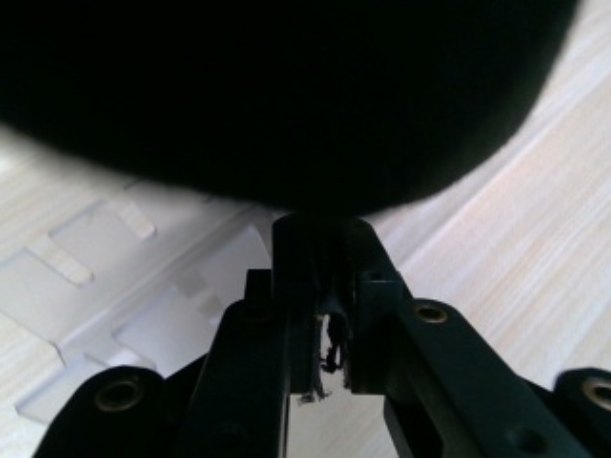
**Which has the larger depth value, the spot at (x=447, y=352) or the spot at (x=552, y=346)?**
the spot at (x=552, y=346)

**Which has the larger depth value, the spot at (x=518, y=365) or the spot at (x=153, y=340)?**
the spot at (x=518, y=365)

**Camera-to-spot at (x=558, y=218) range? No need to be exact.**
243mm

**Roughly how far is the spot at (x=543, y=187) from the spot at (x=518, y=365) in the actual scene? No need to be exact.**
116mm

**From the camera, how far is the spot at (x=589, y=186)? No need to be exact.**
255mm

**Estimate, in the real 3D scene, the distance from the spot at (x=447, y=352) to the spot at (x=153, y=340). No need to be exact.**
138mm

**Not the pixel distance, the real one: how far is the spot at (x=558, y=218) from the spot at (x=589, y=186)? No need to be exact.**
34mm

